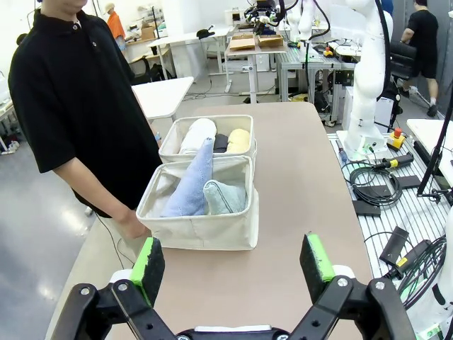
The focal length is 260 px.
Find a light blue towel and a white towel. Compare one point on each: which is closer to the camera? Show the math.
Light blue towel: pixel (225, 198), depth ≈ 54.9 cm
White towel: pixel (203, 129), depth ≈ 83.2 cm
Compare the depths: 54.9 < 83.2
Answer: light blue towel
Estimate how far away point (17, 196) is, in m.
2.386
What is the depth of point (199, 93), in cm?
370.0
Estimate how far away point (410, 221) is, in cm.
75.2
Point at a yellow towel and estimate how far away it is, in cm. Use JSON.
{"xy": [239, 137], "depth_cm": 84.5}
